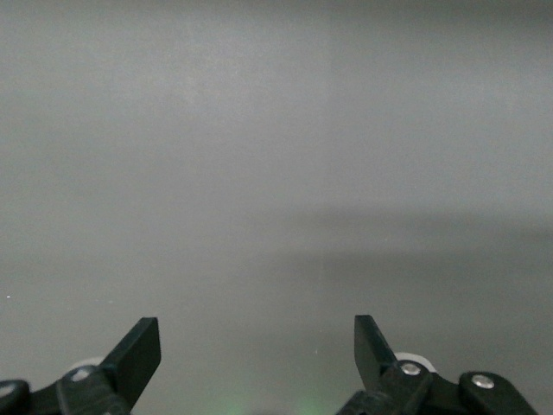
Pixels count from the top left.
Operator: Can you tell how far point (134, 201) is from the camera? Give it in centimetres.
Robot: approximately 56.3 centimetres
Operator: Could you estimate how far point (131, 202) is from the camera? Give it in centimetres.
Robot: approximately 56.4 centimetres
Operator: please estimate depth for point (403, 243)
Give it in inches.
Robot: approximately 22.7 inches
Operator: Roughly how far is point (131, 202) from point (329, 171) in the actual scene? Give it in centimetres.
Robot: approximately 33.6 centimetres
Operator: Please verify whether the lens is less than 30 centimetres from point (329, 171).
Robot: no
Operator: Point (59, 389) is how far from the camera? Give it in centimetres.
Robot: approximately 9.9 centimetres
